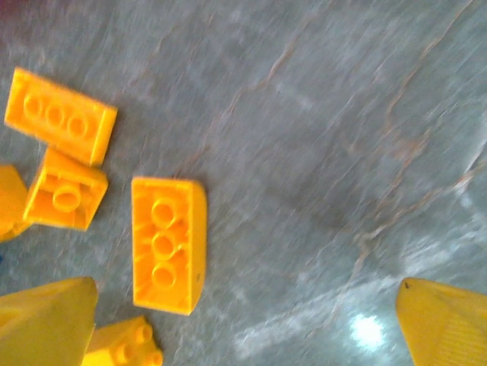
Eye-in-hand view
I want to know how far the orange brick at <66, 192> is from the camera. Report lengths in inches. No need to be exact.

About 6 in.

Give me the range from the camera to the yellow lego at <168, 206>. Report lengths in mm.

Approximately 142 mm.

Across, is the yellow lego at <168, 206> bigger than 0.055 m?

nope

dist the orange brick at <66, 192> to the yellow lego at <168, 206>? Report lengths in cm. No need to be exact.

Approximately 6 cm.

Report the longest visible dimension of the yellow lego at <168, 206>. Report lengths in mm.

About 65 mm, I think.

